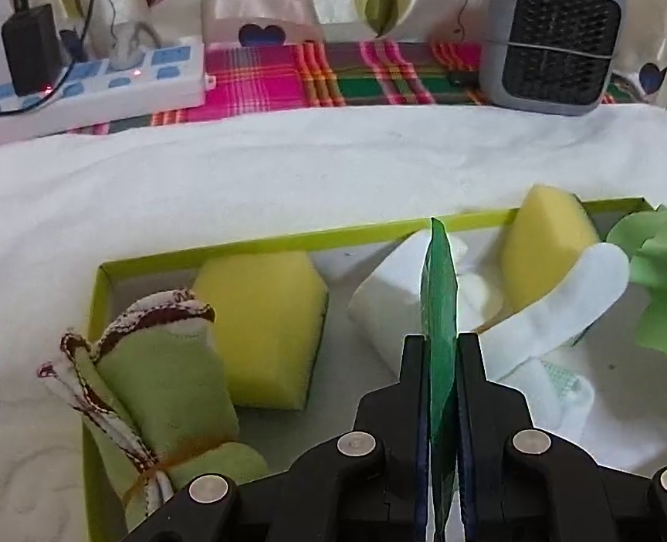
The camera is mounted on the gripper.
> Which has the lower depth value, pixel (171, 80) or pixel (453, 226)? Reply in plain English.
In the comparison between pixel (171, 80) and pixel (453, 226), the closer to the camera is pixel (453, 226).
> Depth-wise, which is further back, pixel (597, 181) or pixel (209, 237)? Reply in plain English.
Of pixel (597, 181) and pixel (209, 237), the camera is farther from pixel (597, 181).
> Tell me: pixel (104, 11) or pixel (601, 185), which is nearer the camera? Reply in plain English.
Measured from the camera, the closer of pixel (104, 11) and pixel (601, 185) is pixel (601, 185).
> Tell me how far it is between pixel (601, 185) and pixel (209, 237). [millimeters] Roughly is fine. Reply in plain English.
A straight line from pixel (601, 185) to pixel (209, 237) would be 253 millimetres long.
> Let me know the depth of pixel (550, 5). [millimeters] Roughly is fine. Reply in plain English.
The depth of pixel (550, 5) is 291 millimetres.
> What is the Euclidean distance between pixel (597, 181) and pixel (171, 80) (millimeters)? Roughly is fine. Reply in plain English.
The direct distance between pixel (597, 181) and pixel (171, 80) works out to 323 millimetres.
